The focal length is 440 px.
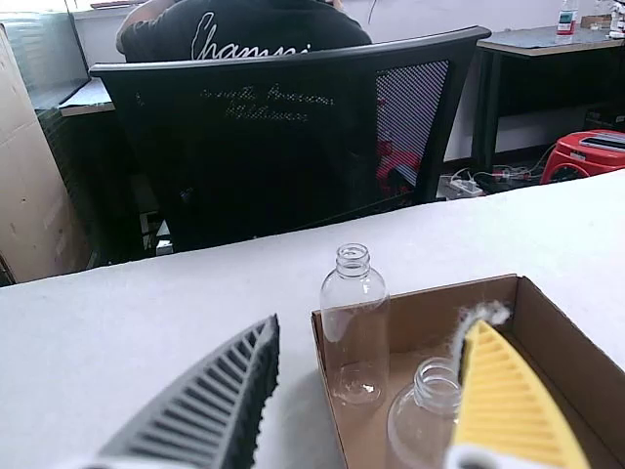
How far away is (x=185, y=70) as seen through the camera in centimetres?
56.1

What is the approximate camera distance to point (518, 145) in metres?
2.118
